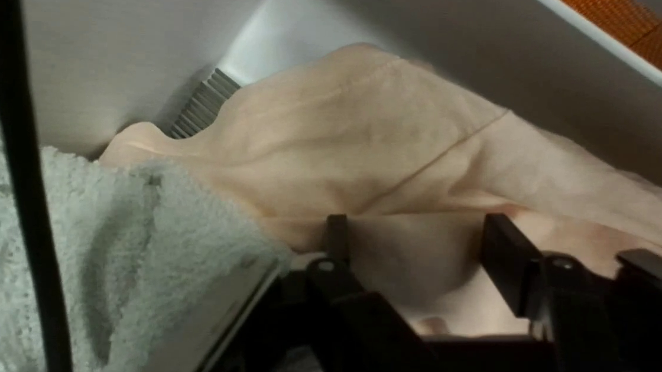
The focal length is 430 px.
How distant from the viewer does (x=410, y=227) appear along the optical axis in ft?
0.51

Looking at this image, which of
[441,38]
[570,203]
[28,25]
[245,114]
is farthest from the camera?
[441,38]

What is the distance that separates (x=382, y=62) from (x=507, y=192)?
7.7 centimetres

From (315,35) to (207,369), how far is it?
0.21 metres

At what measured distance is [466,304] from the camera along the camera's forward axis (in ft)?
0.52

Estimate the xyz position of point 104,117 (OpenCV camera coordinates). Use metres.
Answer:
(-0.109, -0.033, 0.215)

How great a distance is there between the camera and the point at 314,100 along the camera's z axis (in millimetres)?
190

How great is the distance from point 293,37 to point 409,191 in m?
0.14

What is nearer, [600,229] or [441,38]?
[600,229]

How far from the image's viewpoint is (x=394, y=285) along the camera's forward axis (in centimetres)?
15.4

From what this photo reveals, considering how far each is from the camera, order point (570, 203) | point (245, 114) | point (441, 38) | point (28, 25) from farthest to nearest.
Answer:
point (441, 38), point (245, 114), point (570, 203), point (28, 25)

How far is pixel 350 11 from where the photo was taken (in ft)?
0.82

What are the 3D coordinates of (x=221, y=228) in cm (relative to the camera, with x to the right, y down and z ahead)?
(-3.6, 1.4, 14.3)

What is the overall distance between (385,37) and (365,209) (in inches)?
5.00

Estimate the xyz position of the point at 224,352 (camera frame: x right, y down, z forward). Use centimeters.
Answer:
(-2.2, 3.5, 9.0)

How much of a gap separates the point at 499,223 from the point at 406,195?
37mm

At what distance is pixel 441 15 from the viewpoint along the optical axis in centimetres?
21.6

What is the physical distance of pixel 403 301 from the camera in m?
0.15

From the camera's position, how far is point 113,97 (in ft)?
0.69

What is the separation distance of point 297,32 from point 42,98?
135 mm

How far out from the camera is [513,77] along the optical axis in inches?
8.68

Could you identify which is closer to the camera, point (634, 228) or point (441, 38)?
point (634, 228)
